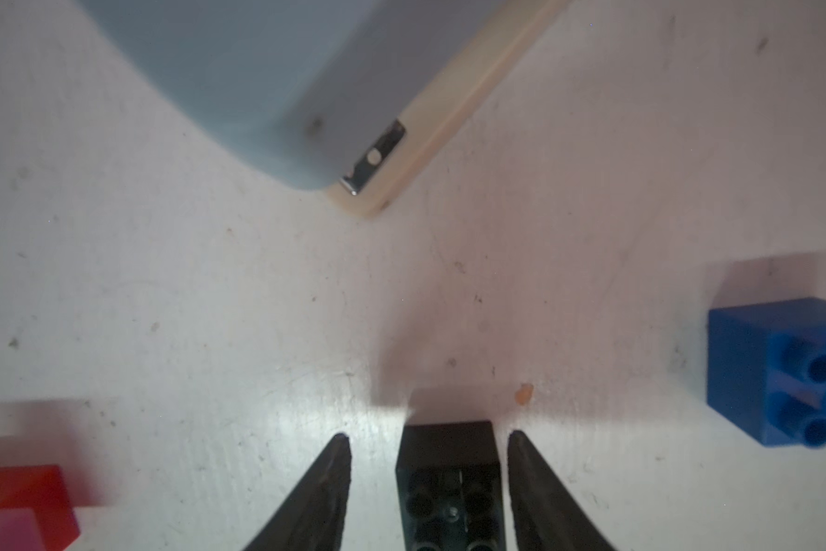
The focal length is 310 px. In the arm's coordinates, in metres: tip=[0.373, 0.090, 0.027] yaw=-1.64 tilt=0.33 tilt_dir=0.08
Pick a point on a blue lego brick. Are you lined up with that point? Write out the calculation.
Blue lego brick: pixel (796, 375)
Spot straight below the gripper: (435, 429)
Offset right in the image: about 0.098 m
Offset up in the image: about 0.026 m
Image right, in the arm's axes = (cos(yaw), sin(yaw)) = (cos(-1.64), sin(-1.64)) = (-0.069, -0.998)
Image up, in the arm's axes = (-sin(yaw), cos(yaw)) = (0.998, -0.069)
Move = offset right * image right + offset up * image up = 0.098 * (-0.069, -0.998) + 0.026 * (0.998, -0.069) = (0.019, -0.100) m
Target = tip + move = (0.373, 0.090) + (0.019, -0.100) = (0.392, -0.010) m
Distance to move = sqrt(0.019^2 + (-0.100)^2) = 0.102 m
Lined up (within 0.02 m)? 0.102 >= 0.02, so no
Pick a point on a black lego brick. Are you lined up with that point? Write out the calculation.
Black lego brick: pixel (449, 471)
Spot straight below the gripper: (435, 429)
Offset right in the image: about 0.004 m
Offset up in the image: about -0.006 m
Image right, in the arm's axes = (cos(yaw), sin(yaw)) = (cos(-1.64), sin(-1.64)) = (-0.069, -0.998)
Image up, in the arm's axes = (-sin(yaw), cos(yaw)) = (0.998, -0.069)
Move = offset right * image right + offset up * image up = 0.004 * (-0.069, -0.998) + (-0.006) * (0.998, -0.069) = (-0.006, -0.004) m
Target = tip + move = (0.373, 0.090) + (-0.006, -0.004) = (0.367, 0.086) m
Distance to move = sqrt((-0.006)^2 + (-0.004)^2) = 0.007 m
Lined up (within 0.02 m)? 0.007 < 0.02, so yes
